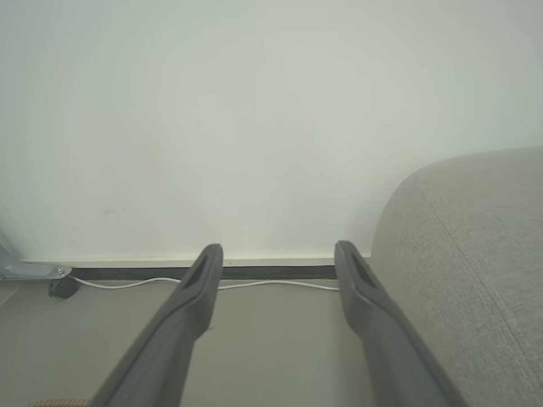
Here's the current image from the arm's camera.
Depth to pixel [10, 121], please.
565 mm
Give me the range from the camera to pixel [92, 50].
477 mm
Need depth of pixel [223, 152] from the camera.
538 mm
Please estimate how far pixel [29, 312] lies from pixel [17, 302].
86 mm
